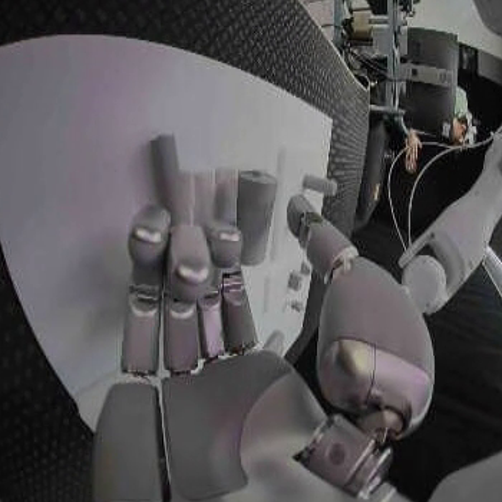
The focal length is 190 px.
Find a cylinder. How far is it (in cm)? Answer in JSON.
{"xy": [256, 190], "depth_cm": 14.6}
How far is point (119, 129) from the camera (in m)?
0.084
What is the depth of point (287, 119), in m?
0.198
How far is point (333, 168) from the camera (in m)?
0.357
